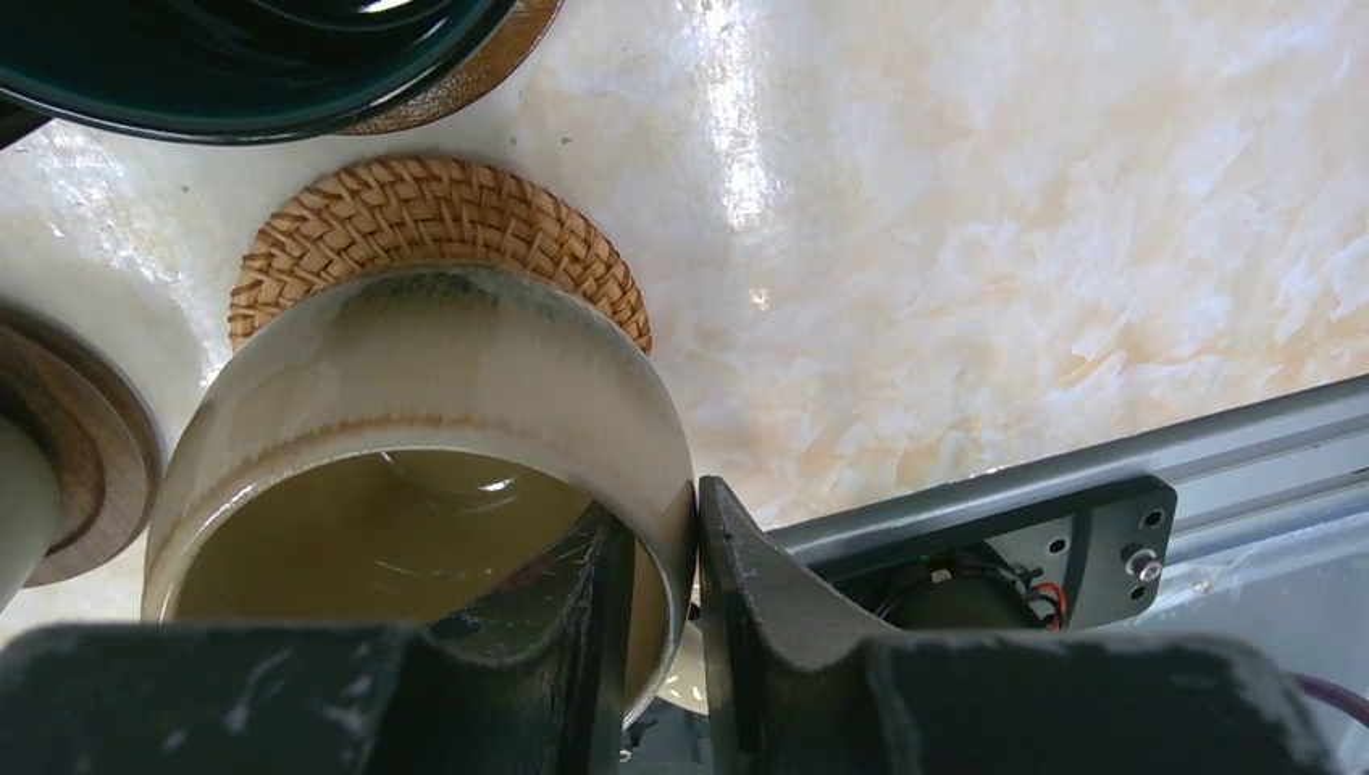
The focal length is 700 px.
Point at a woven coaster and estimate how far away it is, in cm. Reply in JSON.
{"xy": [401, 210], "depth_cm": 16.7}
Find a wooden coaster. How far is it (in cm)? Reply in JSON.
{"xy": [68, 399], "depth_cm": 17.1}
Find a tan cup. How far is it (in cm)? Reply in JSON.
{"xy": [439, 407], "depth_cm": 10.6}
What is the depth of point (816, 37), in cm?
17.2
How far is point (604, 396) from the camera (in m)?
0.123
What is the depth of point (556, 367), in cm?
12.1
